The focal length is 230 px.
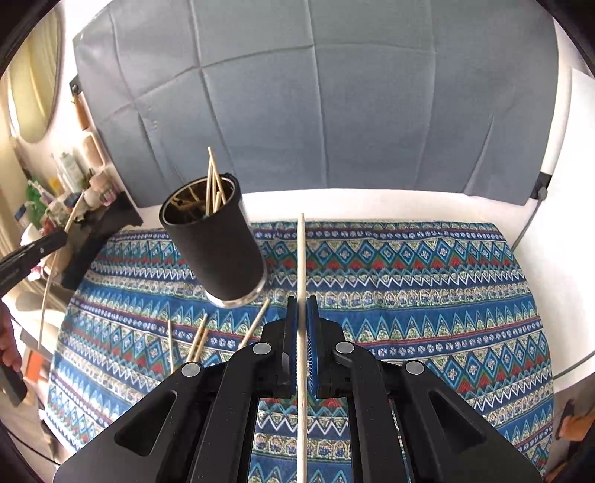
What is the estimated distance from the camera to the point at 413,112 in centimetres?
32.6

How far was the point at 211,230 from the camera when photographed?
0.236m

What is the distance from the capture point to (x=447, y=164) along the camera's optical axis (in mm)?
389

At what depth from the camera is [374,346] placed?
267 mm

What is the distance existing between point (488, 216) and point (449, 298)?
31.6 cm

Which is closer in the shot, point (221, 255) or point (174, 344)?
point (221, 255)

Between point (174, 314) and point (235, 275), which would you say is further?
point (174, 314)

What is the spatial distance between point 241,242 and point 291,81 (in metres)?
0.291

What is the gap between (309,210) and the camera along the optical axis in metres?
0.469

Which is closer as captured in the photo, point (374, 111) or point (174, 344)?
point (174, 344)

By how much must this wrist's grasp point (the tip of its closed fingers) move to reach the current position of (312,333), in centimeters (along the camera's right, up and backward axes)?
(0.6, 0.2, 4.1)

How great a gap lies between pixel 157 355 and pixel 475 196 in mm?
741

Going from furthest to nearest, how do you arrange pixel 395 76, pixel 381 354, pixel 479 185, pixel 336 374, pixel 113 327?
1. pixel 479 185
2. pixel 113 327
3. pixel 395 76
4. pixel 381 354
5. pixel 336 374

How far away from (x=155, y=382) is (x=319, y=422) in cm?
24.4

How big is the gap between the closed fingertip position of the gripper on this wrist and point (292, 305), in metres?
0.017

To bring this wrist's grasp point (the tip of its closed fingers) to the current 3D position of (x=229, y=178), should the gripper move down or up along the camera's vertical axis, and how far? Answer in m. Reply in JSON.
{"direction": "up", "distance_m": 0.127}

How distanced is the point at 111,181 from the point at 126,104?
0.854 feet

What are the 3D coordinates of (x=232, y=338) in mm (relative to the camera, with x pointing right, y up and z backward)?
(-91, -129, -298)

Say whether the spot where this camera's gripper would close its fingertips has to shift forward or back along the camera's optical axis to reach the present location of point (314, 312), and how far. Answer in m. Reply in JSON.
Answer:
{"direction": "back", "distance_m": 0.026}

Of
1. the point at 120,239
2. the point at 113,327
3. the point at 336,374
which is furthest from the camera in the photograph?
the point at 120,239

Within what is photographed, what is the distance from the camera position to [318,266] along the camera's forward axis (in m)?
0.367

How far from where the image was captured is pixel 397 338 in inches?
10.60

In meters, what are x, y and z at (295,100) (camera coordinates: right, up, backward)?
(-0.002, 0.263, -0.346)

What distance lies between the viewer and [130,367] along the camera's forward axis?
264mm

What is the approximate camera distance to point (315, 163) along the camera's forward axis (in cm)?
44.4

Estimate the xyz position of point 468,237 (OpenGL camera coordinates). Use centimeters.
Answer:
(33.8, 2.0, -35.6)

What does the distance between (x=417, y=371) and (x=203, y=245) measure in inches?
9.35
